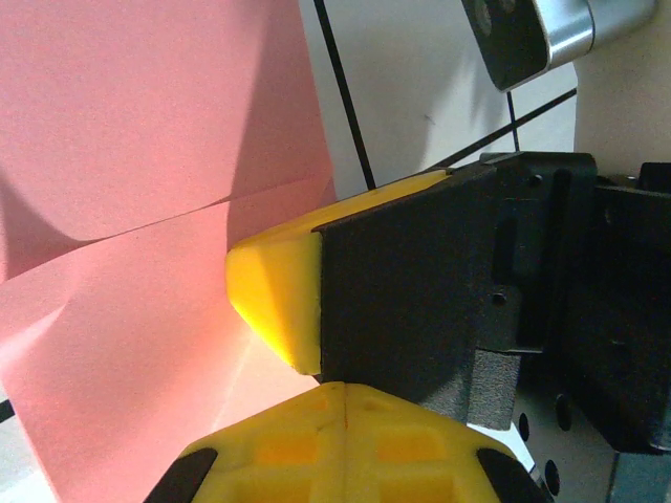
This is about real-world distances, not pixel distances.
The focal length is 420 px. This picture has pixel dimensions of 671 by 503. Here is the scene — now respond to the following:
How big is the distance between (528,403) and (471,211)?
5.1cm

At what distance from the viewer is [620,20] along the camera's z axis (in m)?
0.076

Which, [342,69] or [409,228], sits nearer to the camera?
[409,228]

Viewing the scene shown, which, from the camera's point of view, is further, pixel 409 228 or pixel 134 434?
pixel 134 434

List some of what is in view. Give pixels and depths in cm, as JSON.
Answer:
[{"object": "salmon-pink sheet", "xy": [135, 105], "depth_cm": 9.8}]

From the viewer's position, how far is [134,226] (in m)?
0.101

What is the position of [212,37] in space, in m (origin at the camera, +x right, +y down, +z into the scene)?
(-0.032, -0.057, 0.108)

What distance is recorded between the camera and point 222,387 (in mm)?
119

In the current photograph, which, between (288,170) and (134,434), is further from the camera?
(288,170)

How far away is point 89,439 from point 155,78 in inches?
3.51

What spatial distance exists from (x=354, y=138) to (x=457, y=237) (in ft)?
0.237

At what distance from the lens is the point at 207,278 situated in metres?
0.113

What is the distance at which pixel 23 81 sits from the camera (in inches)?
3.34

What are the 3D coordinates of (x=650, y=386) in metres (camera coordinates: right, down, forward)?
(0.049, 0.020, 0.063)

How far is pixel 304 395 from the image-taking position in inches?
3.28

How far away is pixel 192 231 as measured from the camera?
0.109 meters

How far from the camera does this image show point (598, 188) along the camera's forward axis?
84 millimetres

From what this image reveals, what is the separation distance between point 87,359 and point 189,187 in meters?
0.048
